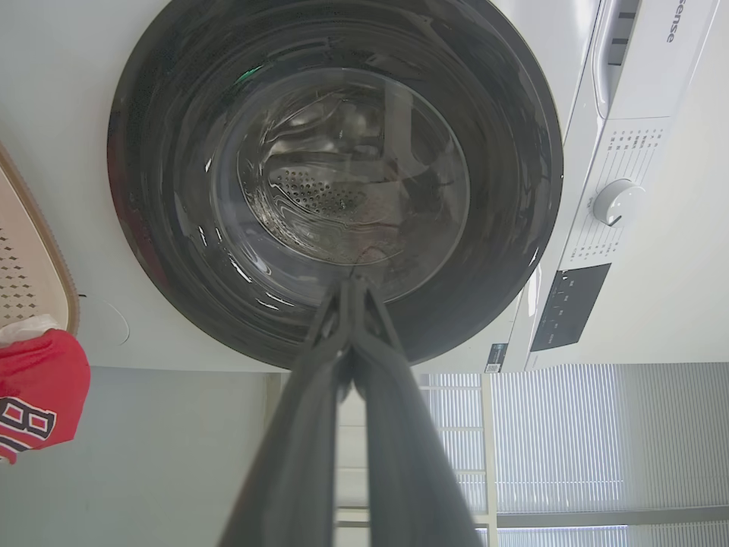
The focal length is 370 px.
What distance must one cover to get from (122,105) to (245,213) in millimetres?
180

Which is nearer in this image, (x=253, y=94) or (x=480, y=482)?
(x=253, y=94)

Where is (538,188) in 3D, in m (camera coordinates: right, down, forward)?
(0.185, -0.092, 0.395)

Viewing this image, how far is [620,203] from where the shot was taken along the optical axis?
0.441 meters

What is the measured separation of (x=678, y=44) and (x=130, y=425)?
1.094 meters

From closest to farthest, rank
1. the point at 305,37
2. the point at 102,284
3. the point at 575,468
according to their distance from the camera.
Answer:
the point at 305,37, the point at 102,284, the point at 575,468

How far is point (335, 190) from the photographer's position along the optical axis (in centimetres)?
48.5

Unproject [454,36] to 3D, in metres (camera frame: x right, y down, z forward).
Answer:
(0.079, -0.210, 0.321)

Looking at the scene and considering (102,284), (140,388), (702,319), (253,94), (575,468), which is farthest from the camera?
(575,468)

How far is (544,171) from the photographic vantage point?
0.385 metres

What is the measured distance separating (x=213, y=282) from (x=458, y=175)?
0.330 meters

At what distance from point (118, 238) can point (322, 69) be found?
0.342m

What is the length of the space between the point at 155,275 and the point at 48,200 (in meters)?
0.168

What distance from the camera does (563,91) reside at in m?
0.373

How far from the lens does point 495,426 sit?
1967 millimetres

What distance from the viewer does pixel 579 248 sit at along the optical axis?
49.1 cm

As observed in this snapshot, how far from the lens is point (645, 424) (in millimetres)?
1838

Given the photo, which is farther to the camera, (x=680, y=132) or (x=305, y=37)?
(x=680, y=132)

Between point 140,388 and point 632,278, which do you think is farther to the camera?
point 140,388

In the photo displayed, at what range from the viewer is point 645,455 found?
1861 millimetres

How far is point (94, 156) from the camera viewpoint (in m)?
0.421

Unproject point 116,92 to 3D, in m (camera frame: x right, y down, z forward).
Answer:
(-0.243, -0.177, 0.352)

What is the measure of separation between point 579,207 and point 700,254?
247 mm
